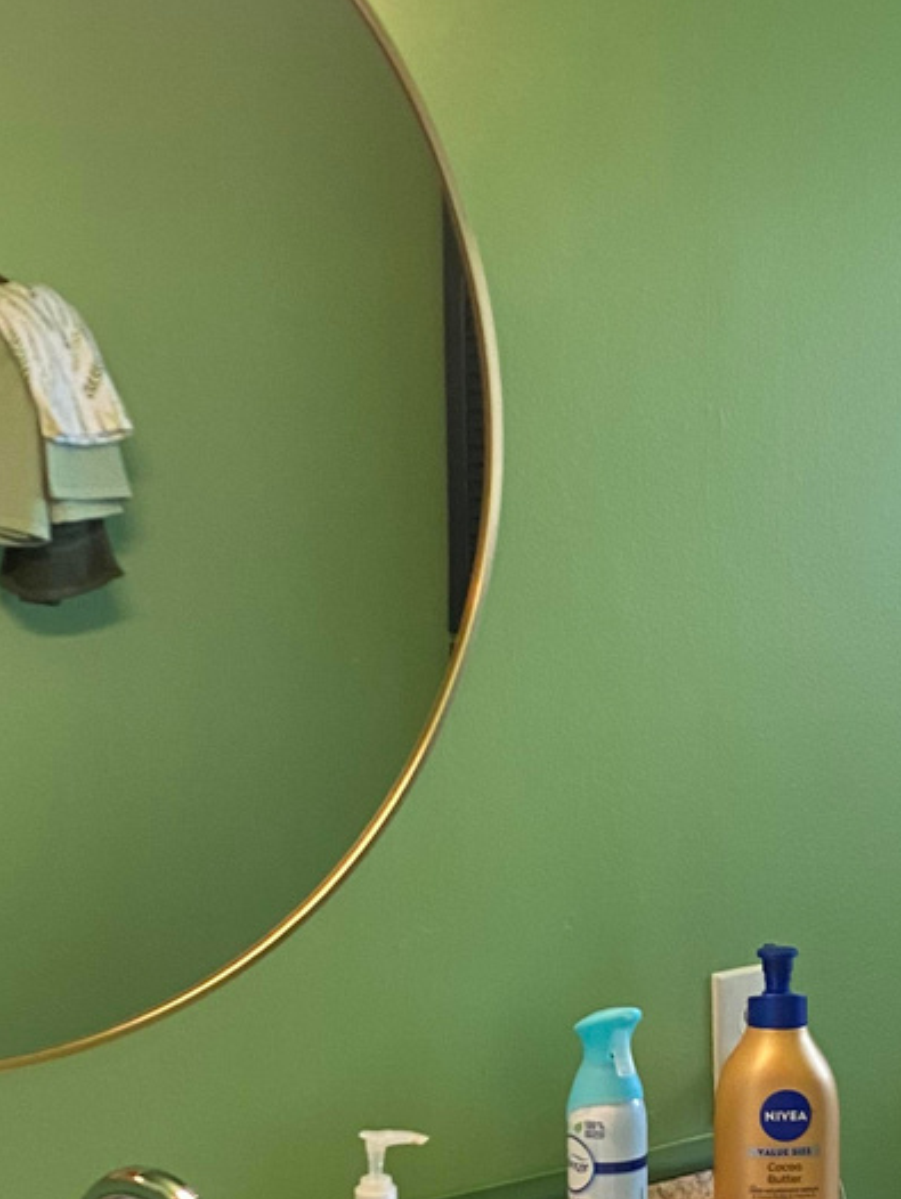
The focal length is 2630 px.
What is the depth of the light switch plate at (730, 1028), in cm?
205.1
